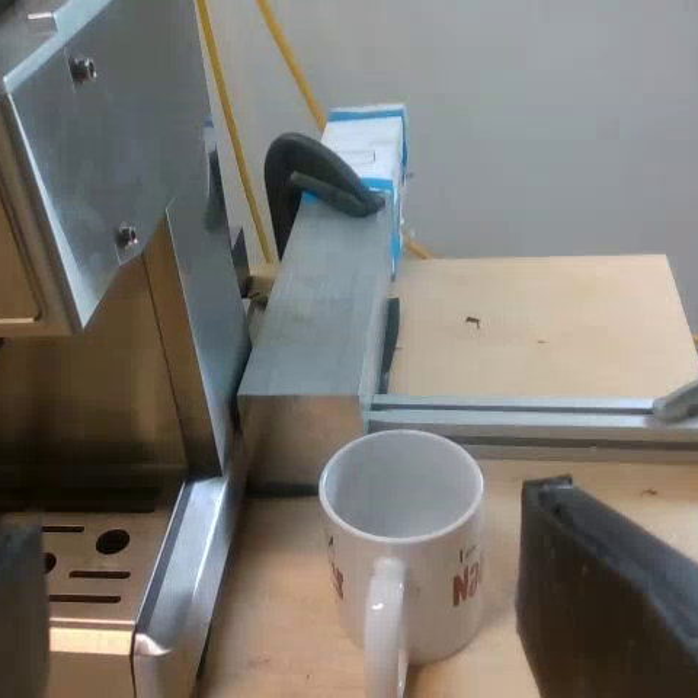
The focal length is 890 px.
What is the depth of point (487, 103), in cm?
111.1
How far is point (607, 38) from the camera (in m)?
1.05
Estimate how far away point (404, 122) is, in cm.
84.2
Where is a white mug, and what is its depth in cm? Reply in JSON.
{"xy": [400, 495], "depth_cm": 48.3}
